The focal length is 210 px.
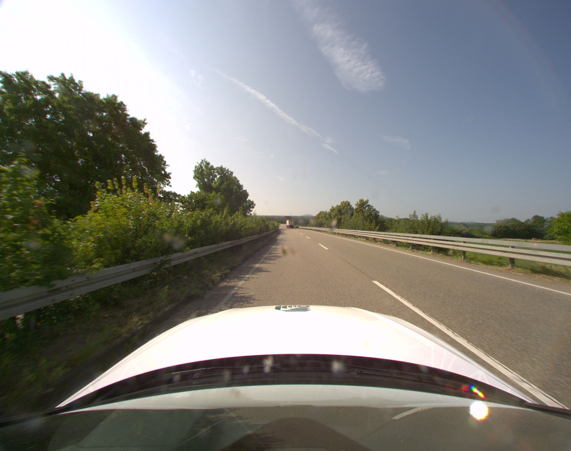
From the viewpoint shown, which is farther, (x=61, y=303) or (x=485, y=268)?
(x=485, y=268)

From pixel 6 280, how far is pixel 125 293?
1.98 m

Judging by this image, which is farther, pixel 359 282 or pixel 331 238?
pixel 331 238

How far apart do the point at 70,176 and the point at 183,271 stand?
57.2ft

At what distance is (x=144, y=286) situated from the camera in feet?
14.0

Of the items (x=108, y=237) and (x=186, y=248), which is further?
(x=186, y=248)

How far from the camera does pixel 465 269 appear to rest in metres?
6.88

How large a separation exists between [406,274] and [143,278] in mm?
6838

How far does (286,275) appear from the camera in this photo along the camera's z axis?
650 cm

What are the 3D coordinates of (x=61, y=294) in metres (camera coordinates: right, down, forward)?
(-3.04, 0.92, 2.84)

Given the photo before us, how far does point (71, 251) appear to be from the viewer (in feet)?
9.91

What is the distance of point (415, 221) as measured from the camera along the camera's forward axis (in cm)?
1773

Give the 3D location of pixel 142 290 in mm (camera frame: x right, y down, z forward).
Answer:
(-2920, 1301, 4244)

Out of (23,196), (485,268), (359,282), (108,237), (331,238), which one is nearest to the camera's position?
(23,196)

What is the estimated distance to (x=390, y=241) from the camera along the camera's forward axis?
17.0m

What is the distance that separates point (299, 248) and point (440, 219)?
11.3 m

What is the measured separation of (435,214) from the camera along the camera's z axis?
1659 cm

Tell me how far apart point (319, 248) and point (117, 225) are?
11.3m

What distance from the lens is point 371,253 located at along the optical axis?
11018mm

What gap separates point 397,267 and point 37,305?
820 centimetres

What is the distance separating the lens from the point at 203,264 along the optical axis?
7244 mm

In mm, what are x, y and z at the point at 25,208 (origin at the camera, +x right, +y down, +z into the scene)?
(-3397, -199, 2747)

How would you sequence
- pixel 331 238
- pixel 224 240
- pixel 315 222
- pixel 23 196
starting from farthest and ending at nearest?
1. pixel 315 222
2. pixel 331 238
3. pixel 224 240
4. pixel 23 196
